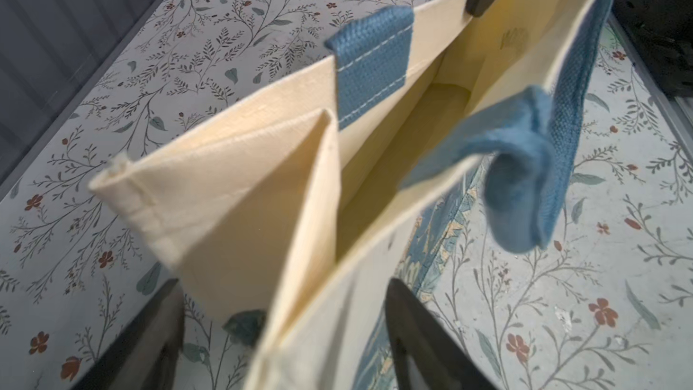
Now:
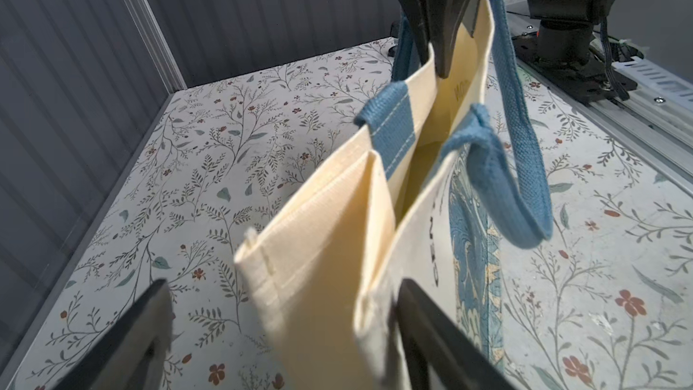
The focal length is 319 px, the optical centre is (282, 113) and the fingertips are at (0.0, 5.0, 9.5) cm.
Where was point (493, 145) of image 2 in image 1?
[541, 165]
